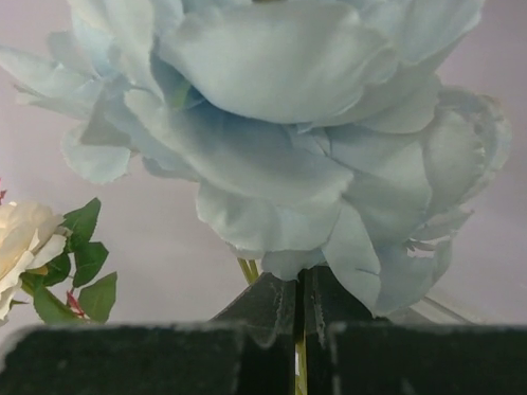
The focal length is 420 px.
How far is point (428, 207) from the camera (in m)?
0.09
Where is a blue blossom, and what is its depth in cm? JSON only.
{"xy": [261, 65], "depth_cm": 6.9}
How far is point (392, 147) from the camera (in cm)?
8.4
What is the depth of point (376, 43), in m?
0.07
